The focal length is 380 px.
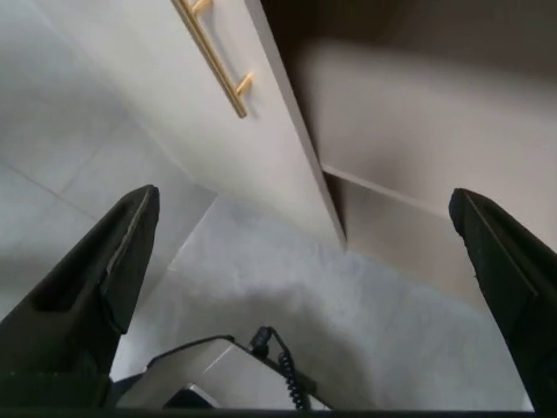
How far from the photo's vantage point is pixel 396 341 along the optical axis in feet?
2.504

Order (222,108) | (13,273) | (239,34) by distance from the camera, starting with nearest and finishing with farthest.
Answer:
(239,34) < (222,108) < (13,273)

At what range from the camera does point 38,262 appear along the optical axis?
2.440ft

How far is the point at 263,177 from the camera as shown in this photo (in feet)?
2.044

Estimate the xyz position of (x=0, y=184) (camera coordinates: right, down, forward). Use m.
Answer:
(-0.462, -0.042, 0.634)

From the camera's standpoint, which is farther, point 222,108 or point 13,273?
point 13,273

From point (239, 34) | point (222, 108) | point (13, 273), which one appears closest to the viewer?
point (239, 34)

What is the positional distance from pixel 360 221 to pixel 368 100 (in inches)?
11.21

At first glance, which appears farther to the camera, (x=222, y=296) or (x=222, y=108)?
(x=222, y=296)

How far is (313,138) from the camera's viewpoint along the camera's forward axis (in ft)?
1.798

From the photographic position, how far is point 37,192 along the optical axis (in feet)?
2.245

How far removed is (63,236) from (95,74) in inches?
12.69

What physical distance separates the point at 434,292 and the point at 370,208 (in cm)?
21.9

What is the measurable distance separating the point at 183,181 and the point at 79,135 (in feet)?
0.916

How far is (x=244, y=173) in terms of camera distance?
2.176ft

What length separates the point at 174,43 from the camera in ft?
1.312

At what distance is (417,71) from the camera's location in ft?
1.776

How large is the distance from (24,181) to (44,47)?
0.748 ft

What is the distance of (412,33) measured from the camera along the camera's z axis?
0.576 metres

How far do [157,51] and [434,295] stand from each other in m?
0.673

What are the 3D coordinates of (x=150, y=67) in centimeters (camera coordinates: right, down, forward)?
(-16.5, -18.2, 49.1)

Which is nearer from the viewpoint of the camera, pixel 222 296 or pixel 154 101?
pixel 154 101

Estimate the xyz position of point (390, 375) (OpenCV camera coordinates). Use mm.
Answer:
(218, 323, 740)
